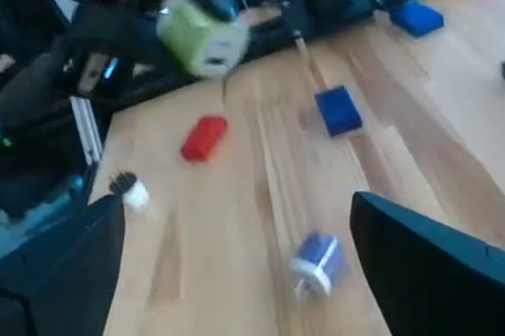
If the arm jogs its gripper a bit to the right in the camera image, does that move it away from or toward the blue plug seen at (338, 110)?

Toward.

Does nudging the blue plug on its right side, as the camera sees it, move it closer or farther, relative to the red plug-like block seen at (207, 134)?

Closer.

